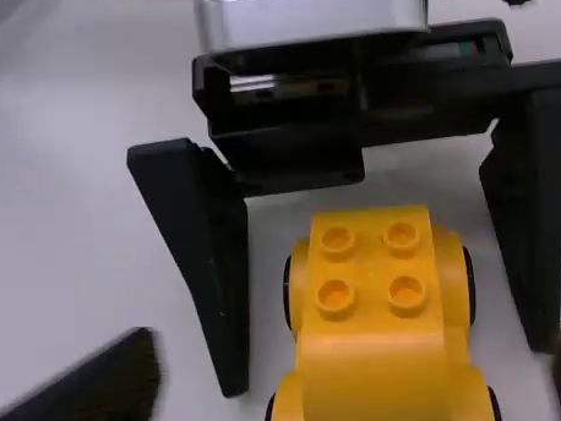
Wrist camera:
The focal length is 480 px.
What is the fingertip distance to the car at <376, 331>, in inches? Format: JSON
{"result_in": 0.4}
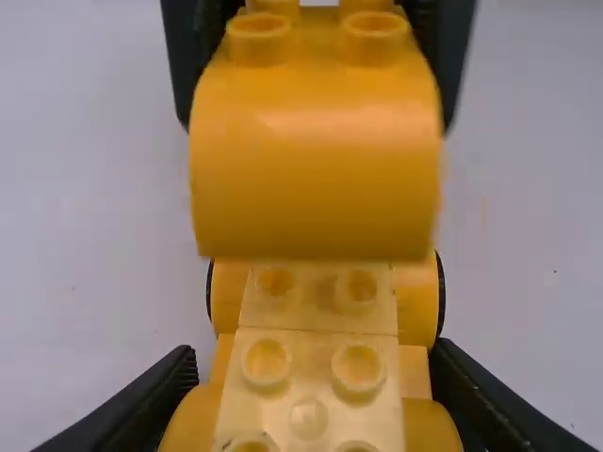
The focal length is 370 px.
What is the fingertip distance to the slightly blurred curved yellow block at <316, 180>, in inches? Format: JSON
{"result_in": 2.5}
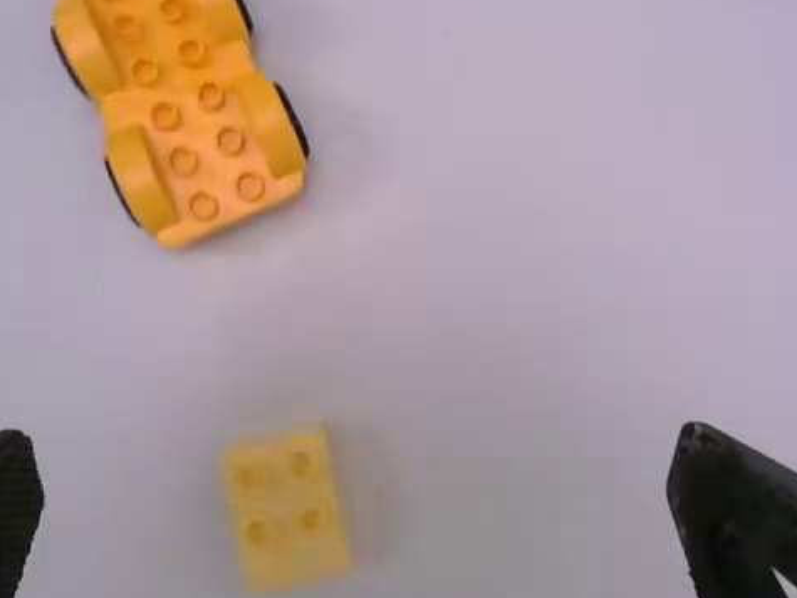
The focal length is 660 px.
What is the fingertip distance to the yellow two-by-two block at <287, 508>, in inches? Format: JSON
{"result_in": 4.5}
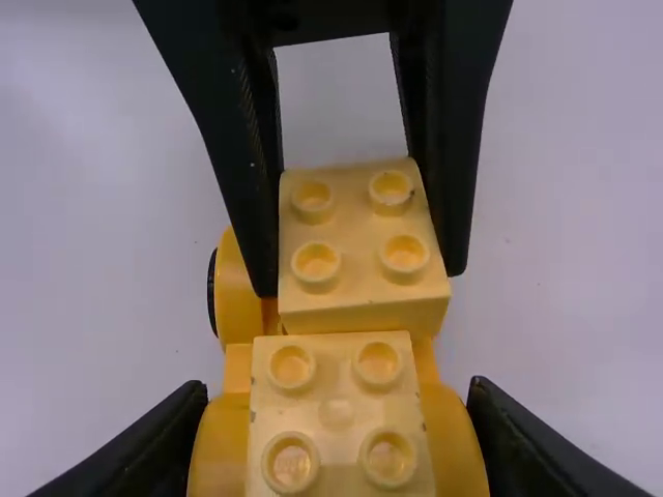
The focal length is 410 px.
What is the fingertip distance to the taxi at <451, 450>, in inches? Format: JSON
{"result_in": 1.2}
